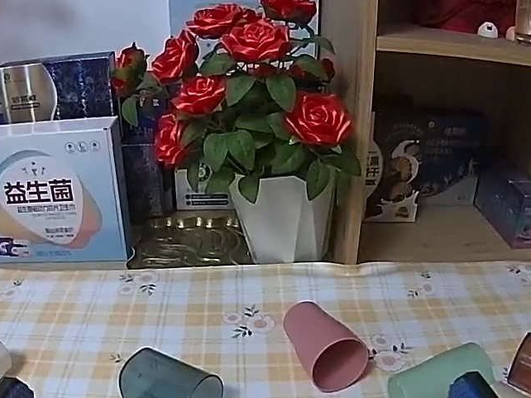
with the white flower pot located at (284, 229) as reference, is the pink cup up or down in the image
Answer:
down
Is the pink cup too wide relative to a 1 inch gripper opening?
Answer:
yes
